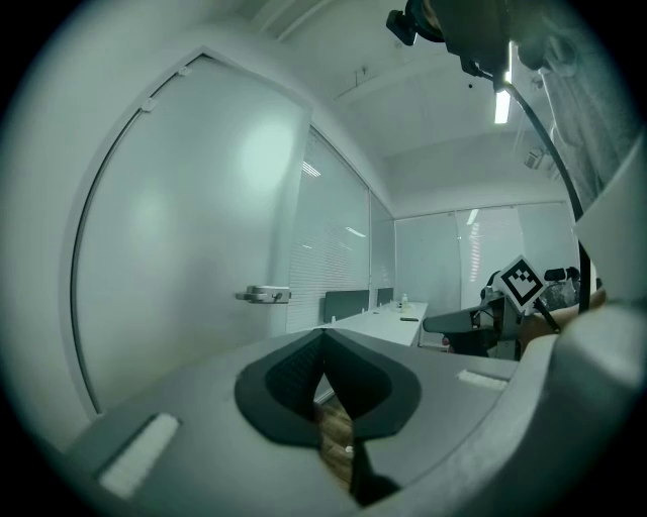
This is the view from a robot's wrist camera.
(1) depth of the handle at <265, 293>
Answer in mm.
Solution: 543 mm.
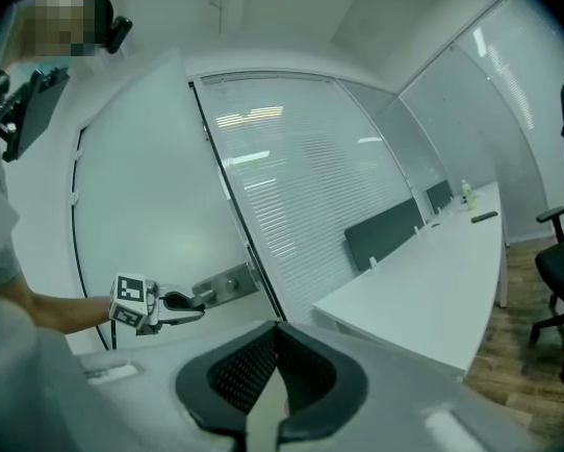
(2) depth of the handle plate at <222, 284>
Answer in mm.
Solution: 341 mm.
